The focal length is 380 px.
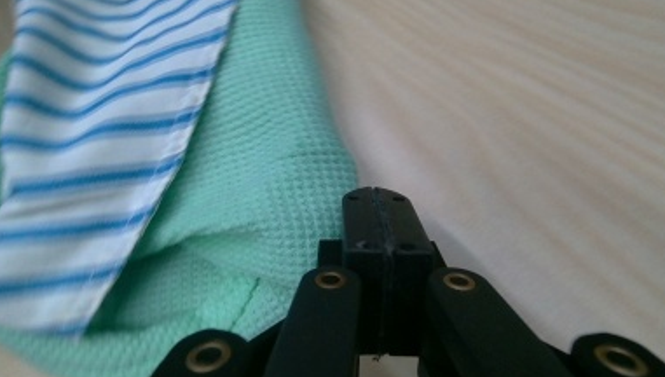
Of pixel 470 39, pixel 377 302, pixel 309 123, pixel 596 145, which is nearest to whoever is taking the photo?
pixel 377 302

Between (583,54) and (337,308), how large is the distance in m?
0.140

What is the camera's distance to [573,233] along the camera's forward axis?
114 millimetres

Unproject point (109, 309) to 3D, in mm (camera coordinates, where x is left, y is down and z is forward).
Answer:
(57, 31, 95)

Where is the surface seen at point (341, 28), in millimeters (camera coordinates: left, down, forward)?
(-4, -69, 163)

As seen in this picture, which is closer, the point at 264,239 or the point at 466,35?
the point at 264,239

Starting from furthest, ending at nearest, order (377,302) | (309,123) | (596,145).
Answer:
(596,145) > (309,123) > (377,302)

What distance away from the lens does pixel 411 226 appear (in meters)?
0.080

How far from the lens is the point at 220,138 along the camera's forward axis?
0.363ft

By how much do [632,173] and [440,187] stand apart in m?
0.060

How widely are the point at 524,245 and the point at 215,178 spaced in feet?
0.304

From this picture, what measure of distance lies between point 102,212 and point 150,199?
1.3cm

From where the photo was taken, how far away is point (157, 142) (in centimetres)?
11.8

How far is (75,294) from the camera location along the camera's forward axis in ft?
0.296

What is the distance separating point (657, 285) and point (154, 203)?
0.141 meters

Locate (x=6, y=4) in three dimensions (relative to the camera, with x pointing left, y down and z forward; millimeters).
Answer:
(179, -101, 208)

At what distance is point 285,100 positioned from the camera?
109mm

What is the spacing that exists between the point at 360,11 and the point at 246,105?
85 mm

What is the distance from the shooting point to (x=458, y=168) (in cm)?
12.8

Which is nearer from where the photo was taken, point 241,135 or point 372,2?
point 241,135

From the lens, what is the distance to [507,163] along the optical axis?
12.6 cm

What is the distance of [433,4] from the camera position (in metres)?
0.162

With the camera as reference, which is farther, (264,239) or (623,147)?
(623,147)
